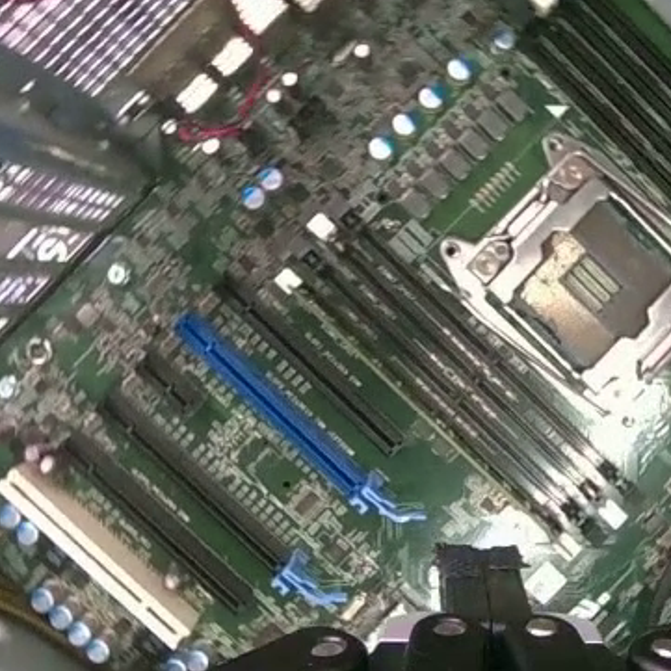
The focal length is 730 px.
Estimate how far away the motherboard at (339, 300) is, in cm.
28.0
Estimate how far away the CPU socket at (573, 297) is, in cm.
27.8
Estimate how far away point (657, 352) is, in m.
0.279
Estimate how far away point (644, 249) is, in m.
0.280
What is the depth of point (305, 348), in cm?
26.9
